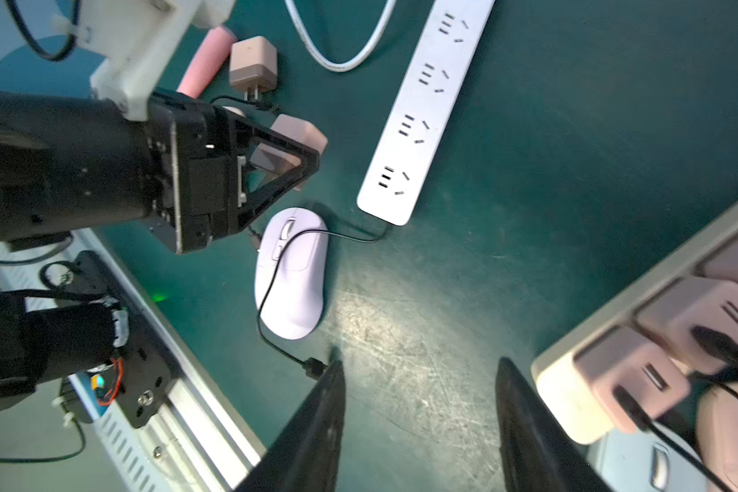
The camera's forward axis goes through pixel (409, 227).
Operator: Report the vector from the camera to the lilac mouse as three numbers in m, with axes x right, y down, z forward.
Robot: (-0.106, 0.054, 0.256)
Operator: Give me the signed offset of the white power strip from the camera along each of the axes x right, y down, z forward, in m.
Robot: (0.014, -0.097, 0.247)
